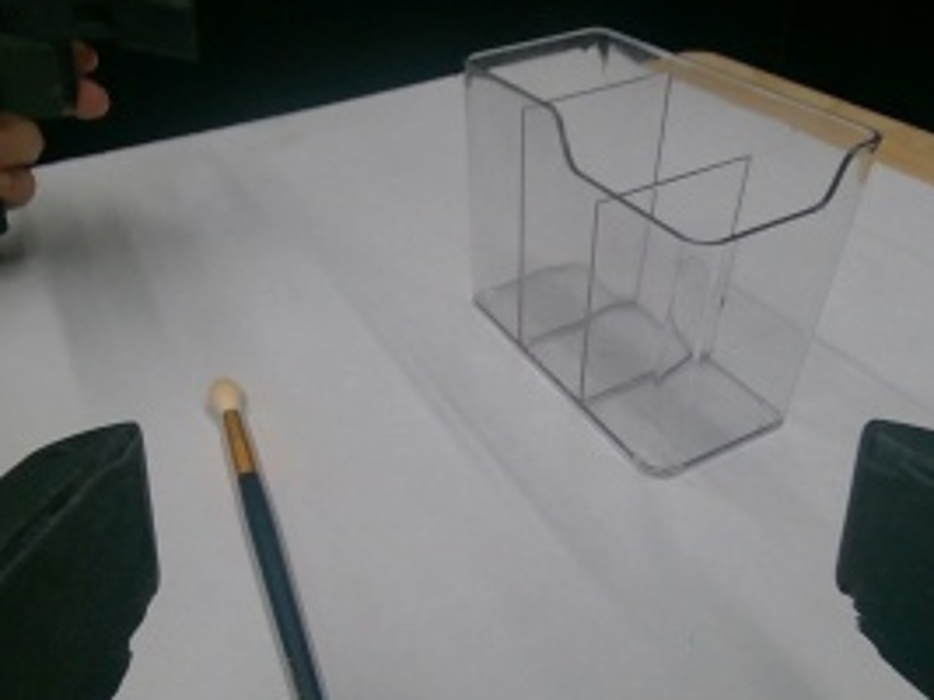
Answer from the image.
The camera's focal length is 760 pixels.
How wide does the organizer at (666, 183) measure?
5.2 inches.
